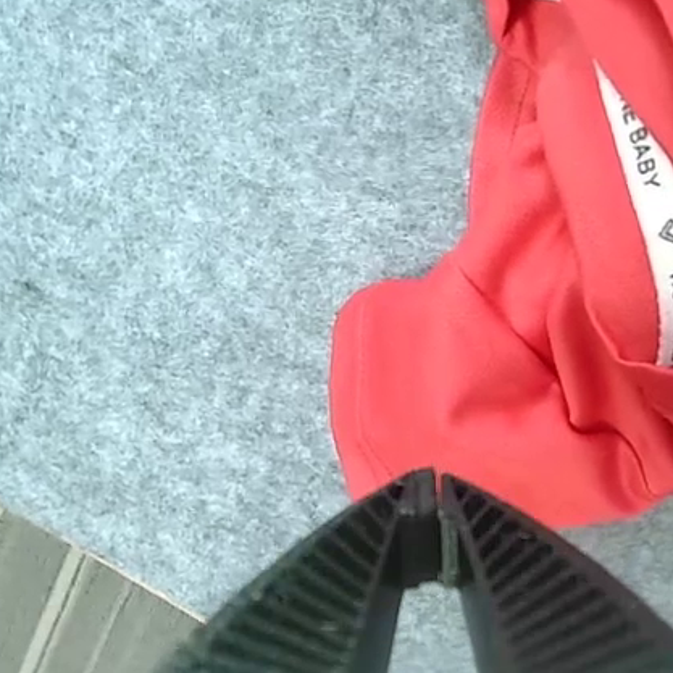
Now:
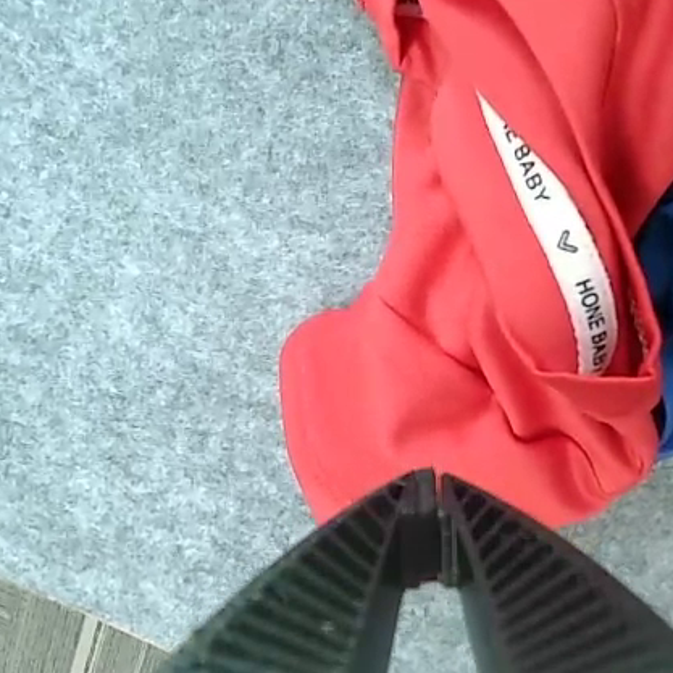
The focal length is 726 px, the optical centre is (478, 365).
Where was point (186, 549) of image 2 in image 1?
[210, 505]
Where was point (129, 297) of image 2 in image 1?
[187, 244]
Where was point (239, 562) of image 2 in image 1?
[262, 524]
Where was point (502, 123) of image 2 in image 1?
[622, 104]
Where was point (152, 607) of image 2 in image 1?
[168, 560]
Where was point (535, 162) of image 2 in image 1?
[650, 146]
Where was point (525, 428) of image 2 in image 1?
[582, 419]
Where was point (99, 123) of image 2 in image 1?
[180, 63]
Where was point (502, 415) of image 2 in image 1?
[562, 403]
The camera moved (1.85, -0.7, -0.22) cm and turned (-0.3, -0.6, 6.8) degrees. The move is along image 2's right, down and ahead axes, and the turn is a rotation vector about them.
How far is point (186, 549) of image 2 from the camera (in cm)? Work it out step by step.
In image 1: (210, 505)
Lens distortion: small
Without the rotation = (210, 505) rotated by (0.3, 0.6, -6.8) degrees = (237, 531)
Parallax in x = 237 − 186 = 51 px
Pixels from centre = 237 − 478 = -241 px
Depth = (focal length × move right − pixels from centre × move ahead) / parallax = (726 × 1.85 − (-241) × (-0.22)) / 51 = (1343.1 − 53.02) / 51 = 1290.08 / 51 = 25.3 cm
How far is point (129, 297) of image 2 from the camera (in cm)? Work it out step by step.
In image 1: (187, 244)
Lens distortion: small
Without the rotation = (187, 244) rotated by (0.3, 0.6, -6.8) degrees = (183, 275)
Parallax in x = 183 − 129 = 54 px
Pixels from centre = 183 − 478 = -295 px
Depth = (focal length × move right − pixels from centre × move ahead) / parallax = (726 × 1.85 − (-295) × (-0.22)) / 54 = (1343.1 − 64.9) / 54 = 1278.2 / 54 = 23.7 cm
